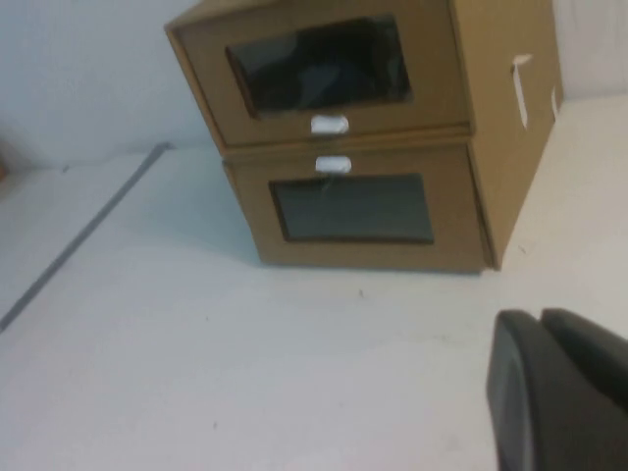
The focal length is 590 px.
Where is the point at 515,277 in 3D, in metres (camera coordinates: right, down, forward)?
(0.187, 0.031, 0.532)

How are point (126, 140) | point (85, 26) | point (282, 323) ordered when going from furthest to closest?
point (126, 140)
point (85, 26)
point (282, 323)

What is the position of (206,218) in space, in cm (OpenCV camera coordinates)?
(-14.6, -3.5, 86.7)

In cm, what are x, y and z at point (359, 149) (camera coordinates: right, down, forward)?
(4.7, -8.2, 52.3)

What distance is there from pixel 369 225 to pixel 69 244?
0.568 m

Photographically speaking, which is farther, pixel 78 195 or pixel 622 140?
pixel 78 195

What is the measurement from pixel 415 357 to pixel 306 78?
256mm

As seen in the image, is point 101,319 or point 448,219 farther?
point 101,319

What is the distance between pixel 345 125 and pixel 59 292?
0.524m

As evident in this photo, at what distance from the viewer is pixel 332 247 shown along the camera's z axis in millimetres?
623

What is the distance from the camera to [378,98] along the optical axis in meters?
0.493

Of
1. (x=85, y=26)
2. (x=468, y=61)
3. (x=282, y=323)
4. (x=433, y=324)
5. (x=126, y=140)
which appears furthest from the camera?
(x=126, y=140)

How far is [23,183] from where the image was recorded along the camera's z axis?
4.386 feet

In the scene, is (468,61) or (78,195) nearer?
(468,61)

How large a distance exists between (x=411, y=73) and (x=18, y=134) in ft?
3.680

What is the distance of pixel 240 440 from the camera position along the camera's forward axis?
49.3 centimetres

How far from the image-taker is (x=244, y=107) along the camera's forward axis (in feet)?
1.837

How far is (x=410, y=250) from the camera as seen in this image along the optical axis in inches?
22.54

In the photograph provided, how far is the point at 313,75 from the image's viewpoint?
1.672 ft

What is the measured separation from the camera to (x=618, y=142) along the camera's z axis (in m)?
0.644

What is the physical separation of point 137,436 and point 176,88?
2.230 ft

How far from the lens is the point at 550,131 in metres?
0.705

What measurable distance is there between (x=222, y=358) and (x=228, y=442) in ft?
0.352
